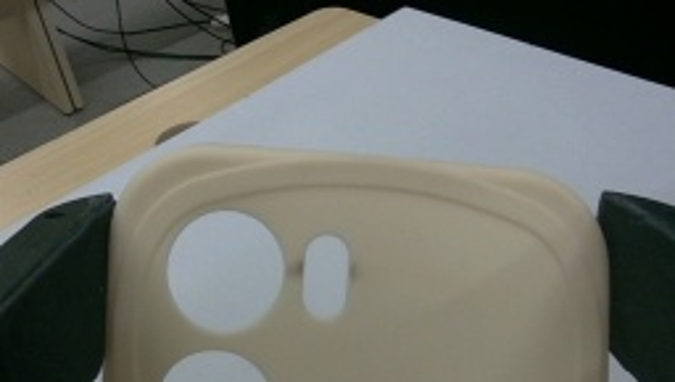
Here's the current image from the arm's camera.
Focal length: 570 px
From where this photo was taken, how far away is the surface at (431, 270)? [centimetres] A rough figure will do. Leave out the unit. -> 8
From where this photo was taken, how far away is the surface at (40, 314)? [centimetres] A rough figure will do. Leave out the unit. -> 7
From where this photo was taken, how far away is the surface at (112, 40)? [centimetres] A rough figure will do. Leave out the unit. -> 195
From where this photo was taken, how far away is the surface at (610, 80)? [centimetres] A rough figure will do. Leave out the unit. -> 43
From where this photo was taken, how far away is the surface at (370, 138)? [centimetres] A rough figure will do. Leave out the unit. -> 38
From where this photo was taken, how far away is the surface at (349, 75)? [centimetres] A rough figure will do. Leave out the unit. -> 45
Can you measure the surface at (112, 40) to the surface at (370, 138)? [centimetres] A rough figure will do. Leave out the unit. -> 183
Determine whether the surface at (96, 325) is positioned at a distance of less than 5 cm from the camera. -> nope
